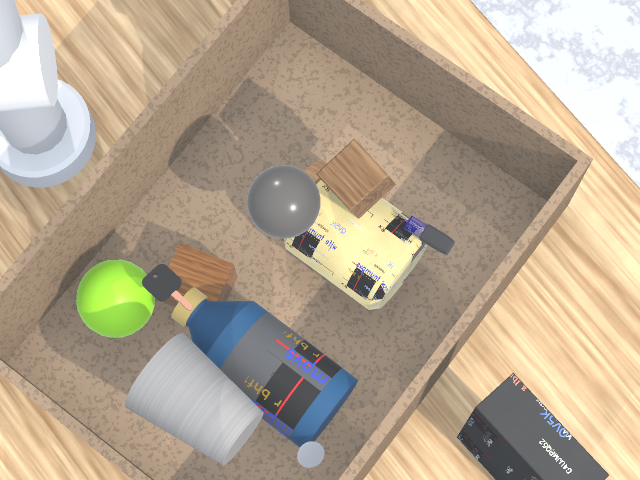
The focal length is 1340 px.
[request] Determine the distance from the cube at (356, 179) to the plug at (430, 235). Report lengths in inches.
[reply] 3 inches
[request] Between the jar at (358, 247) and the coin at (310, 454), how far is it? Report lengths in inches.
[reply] 6 inches
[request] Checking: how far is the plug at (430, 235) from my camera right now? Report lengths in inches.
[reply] 41 inches
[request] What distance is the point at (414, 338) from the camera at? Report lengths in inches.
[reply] 43 inches
